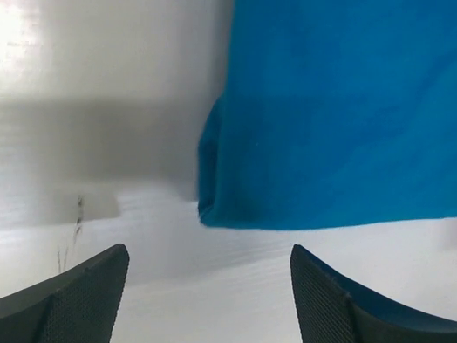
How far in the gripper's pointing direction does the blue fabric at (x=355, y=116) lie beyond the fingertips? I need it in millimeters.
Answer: 62 mm
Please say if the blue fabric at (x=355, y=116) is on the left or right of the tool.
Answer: right
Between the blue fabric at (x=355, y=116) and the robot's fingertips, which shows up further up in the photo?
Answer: the blue fabric at (x=355, y=116)
